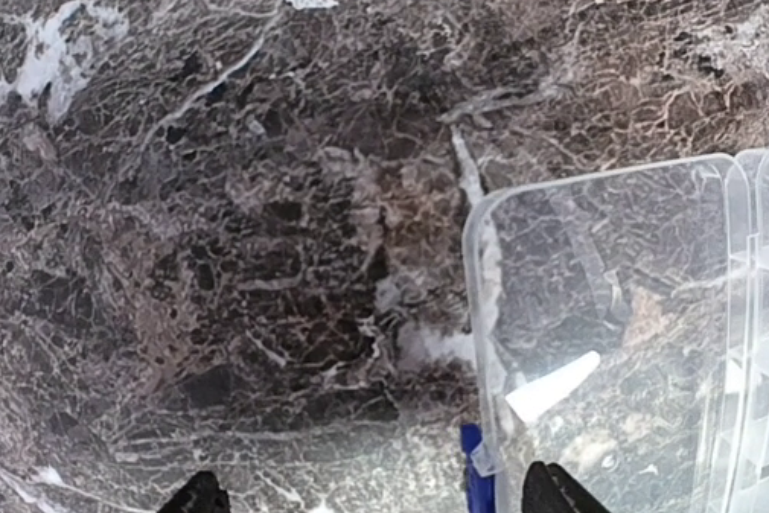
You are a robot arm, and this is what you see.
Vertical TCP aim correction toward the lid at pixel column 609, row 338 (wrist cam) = up
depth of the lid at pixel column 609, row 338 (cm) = 11
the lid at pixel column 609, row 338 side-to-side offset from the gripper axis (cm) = 5 right
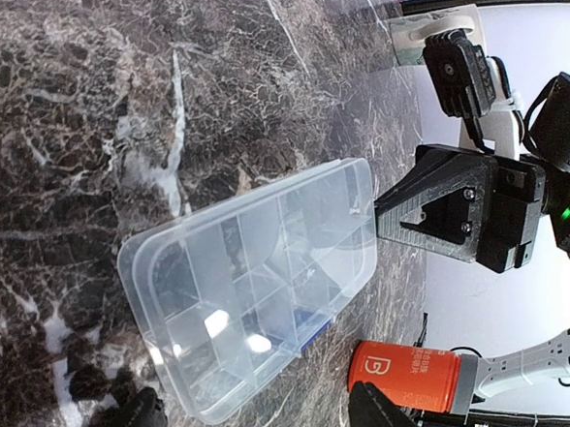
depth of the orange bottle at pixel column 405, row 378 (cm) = 22
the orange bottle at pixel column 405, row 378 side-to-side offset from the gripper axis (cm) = 12 right
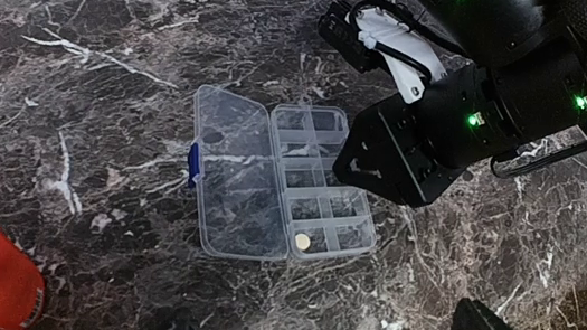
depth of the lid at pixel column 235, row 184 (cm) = 28
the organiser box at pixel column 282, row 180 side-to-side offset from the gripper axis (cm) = 3 left
